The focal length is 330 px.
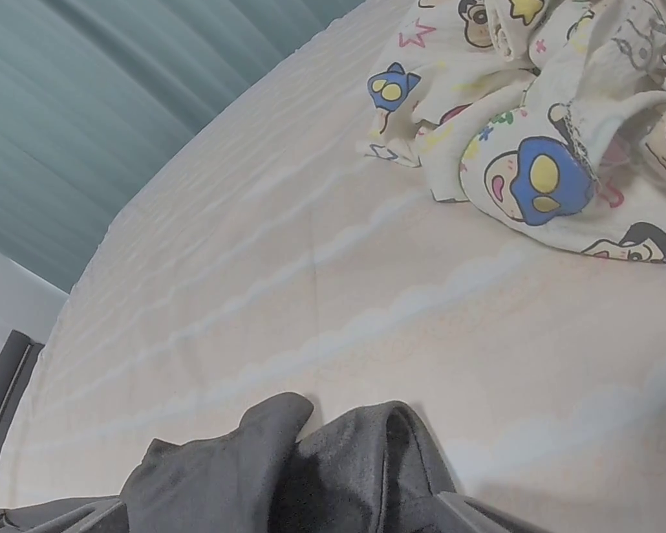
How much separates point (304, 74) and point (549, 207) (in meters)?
0.632

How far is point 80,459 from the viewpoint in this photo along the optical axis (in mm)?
264

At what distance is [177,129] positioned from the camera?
140.2 cm

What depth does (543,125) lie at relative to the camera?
12.2 cm

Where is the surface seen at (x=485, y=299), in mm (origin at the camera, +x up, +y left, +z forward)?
(-13, -68, 146)

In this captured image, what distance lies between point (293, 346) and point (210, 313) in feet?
0.384

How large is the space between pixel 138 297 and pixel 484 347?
0.454 metres

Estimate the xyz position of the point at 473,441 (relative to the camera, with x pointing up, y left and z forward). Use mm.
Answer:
(-62, -55, 112)

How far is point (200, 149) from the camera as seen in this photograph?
33.13 inches

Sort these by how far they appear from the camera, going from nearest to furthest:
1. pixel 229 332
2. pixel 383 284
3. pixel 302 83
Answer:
pixel 383 284
pixel 229 332
pixel 302 83

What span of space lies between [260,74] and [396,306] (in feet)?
4.689

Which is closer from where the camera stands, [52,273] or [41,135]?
[41,135]

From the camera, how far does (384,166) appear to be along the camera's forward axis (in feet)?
0.845

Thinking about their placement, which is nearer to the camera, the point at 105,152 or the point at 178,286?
the point at 178,286

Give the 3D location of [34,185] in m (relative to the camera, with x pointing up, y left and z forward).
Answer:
(0.551, 1.635, 1.448)

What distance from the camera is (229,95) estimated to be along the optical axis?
1344mm

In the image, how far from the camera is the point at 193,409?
0.695 feet

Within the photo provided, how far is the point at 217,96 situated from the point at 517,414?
5.096 ft

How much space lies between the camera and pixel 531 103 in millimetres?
134

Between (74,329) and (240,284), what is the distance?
645mm

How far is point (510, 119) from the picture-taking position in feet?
0.459

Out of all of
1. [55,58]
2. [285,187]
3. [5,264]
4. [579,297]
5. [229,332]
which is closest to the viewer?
[579,297]

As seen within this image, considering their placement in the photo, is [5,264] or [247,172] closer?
[247,172]
